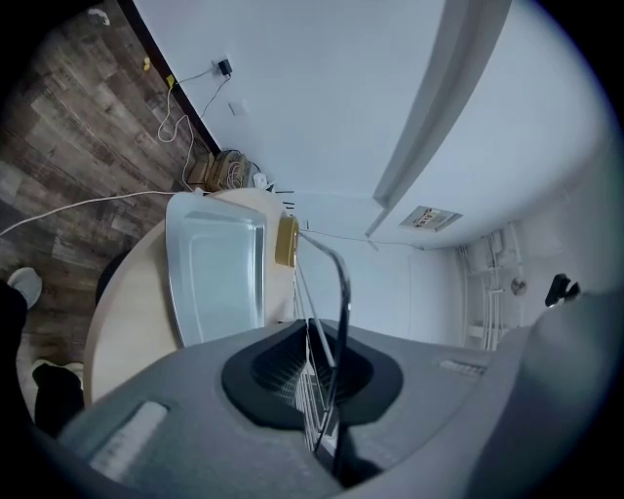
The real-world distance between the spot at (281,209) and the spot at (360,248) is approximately 64.1 in.
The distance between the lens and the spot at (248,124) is 28.5 in.
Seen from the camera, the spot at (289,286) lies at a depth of 25.7 in.
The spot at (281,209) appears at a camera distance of 18.0 in.
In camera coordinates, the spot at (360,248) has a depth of 74.4 in.
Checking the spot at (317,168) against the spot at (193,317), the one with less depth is the spot at (193,317).
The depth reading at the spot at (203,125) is 26.5 in.
